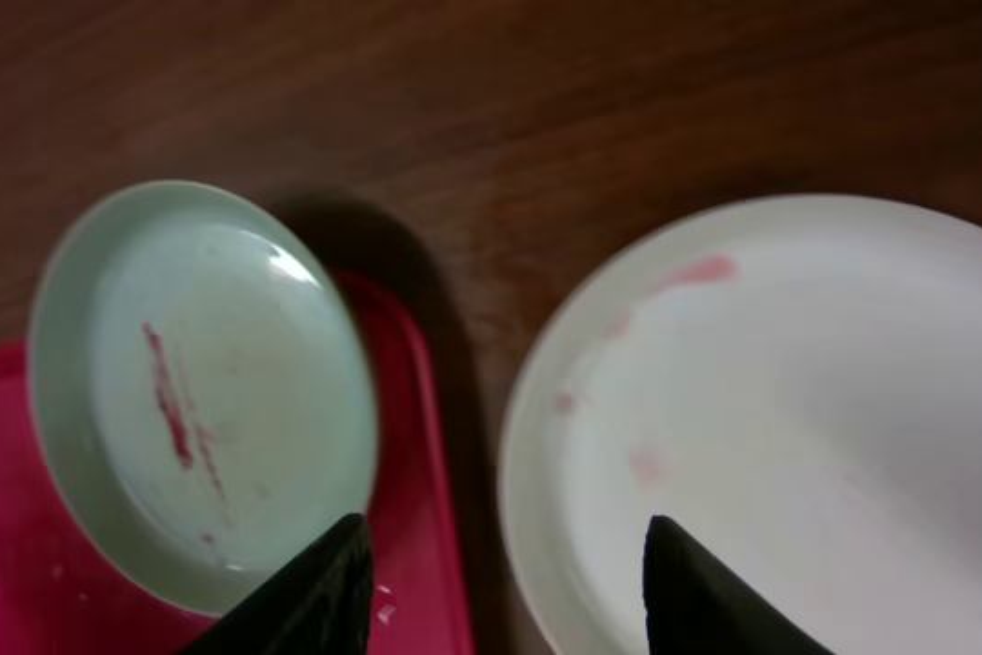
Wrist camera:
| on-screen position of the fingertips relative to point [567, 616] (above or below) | Above. |
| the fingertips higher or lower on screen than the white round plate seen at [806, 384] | Lower. |
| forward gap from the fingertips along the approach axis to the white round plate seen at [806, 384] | 9.4 cm. |
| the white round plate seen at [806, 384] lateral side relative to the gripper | Right. |
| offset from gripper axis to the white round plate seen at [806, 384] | Right: 9.6 cm / down: 2.5 cm. |
